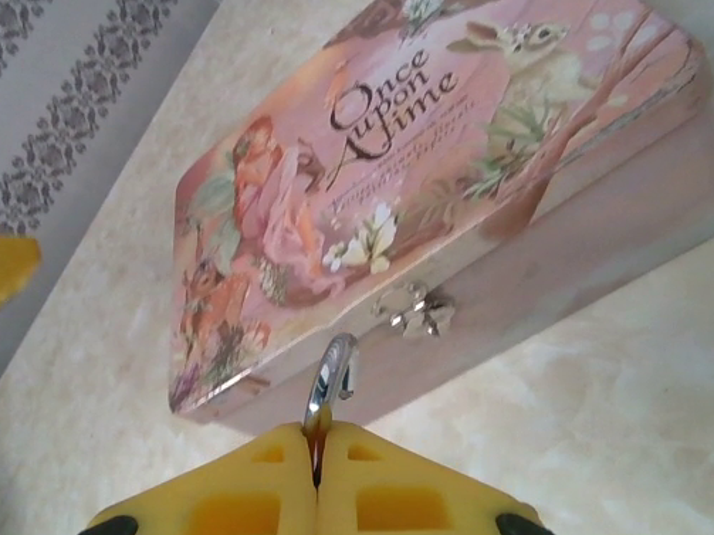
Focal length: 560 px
From the image, the width of the pink tin at (501,145) is estimated at 242 mm.
